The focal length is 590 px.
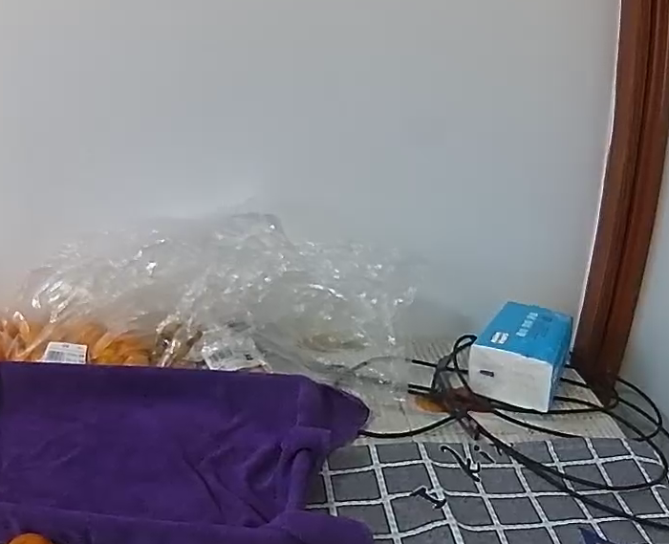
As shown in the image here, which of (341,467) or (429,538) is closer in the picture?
(429,538)

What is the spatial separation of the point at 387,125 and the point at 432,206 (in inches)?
4.25

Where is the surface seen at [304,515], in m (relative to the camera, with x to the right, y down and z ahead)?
(-0.019, 0.158, 0.359)

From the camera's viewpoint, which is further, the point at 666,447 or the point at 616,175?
the point at 616,175

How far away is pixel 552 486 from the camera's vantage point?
17.83 inches

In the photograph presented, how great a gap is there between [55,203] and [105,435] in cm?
29.8

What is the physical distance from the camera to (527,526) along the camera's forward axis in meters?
0.404

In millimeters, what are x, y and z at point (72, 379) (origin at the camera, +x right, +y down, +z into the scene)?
(-257, 96, 527)

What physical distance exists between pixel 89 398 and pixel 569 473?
0.456 meters

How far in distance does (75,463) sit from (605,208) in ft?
2.152

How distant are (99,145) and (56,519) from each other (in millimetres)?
421

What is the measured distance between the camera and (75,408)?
0.515 metres

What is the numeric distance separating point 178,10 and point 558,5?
1.392 ft

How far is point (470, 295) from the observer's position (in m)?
0.722

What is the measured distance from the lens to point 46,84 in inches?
23.04

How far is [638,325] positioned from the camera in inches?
26.41

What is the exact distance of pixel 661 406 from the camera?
60.3cm

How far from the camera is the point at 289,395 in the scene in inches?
20.48

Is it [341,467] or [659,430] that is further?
[659,430]

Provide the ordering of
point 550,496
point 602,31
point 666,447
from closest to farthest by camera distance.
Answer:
point 550,496 < point 666,447 < point 602,31

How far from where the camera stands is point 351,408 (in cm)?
52.5

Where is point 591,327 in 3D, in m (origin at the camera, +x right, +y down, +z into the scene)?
(0.334, 0.061, 0.715)

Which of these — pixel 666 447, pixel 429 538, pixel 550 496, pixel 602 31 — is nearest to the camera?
pixel 429 538
